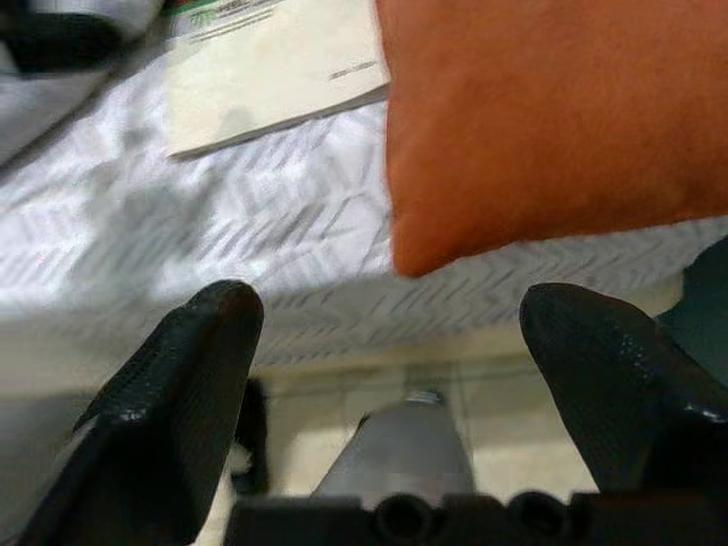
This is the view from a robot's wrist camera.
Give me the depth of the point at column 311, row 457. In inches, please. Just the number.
29.0
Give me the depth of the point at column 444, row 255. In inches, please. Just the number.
10.7
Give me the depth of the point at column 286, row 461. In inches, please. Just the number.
29.2
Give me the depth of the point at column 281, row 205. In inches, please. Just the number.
13.7
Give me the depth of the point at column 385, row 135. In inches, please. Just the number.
11.2
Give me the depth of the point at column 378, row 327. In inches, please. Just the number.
17.3
